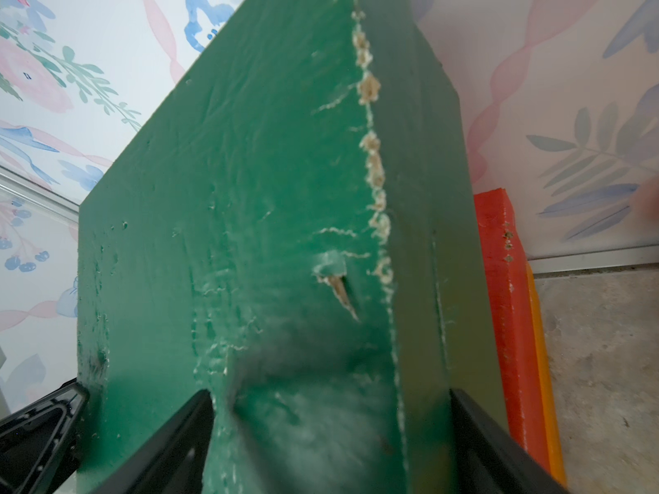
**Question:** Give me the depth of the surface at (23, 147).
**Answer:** 48.5 cm

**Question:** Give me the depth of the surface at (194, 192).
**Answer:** 13.6 cm

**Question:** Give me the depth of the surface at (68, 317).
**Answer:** 60.6 cm

